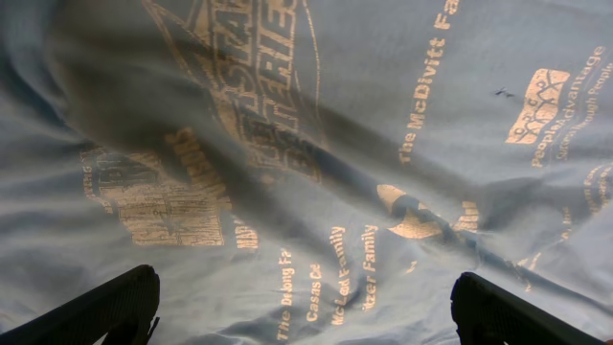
By my estimate, the printed cloth @ (316, 164) is 6.1 inches from the camera.
You point straight at the printed cloth @ (316, 164) after moving 0.2 inches right and 0.3 inches up.
